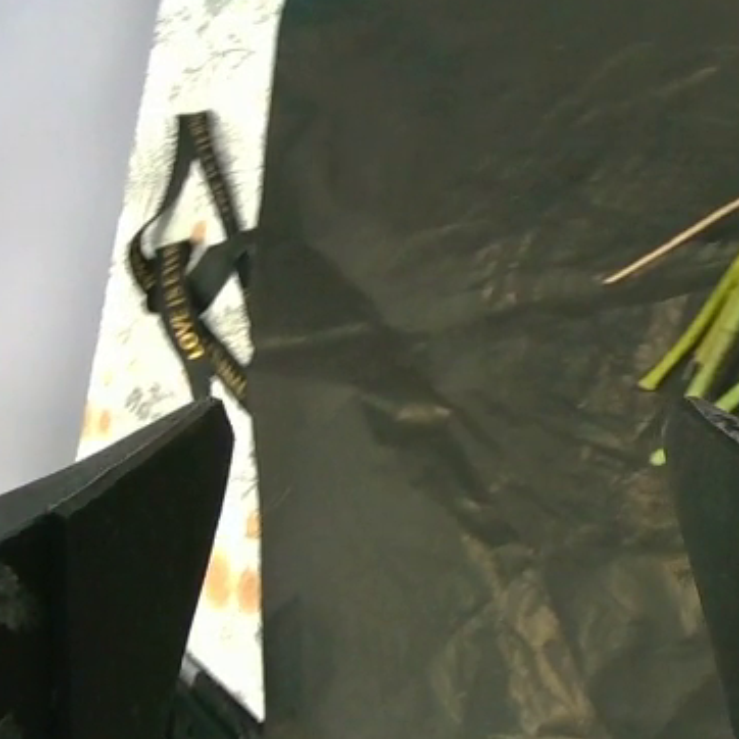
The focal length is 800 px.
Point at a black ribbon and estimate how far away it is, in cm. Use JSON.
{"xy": [178, 284], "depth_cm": 54.6}
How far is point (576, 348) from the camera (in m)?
0.326
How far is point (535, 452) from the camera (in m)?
0.334
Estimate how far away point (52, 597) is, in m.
0.083
